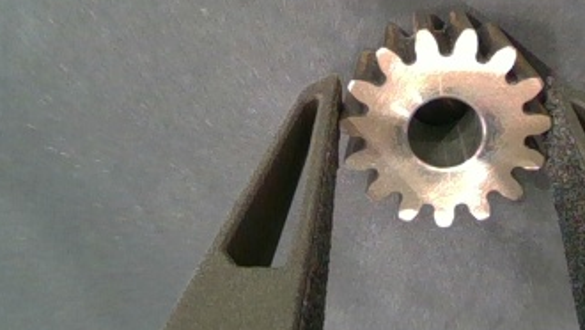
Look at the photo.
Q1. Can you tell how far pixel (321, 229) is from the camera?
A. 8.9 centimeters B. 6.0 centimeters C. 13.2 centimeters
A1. A

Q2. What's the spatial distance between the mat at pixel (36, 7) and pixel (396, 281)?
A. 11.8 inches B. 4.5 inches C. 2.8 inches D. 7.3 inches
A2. B

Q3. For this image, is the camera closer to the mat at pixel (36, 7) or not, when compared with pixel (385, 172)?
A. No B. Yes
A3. A

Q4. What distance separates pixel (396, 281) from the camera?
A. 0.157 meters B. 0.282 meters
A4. A

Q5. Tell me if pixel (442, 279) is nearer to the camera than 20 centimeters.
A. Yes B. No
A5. A

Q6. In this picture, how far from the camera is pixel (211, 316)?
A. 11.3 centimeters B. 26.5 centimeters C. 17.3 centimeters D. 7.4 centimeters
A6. D

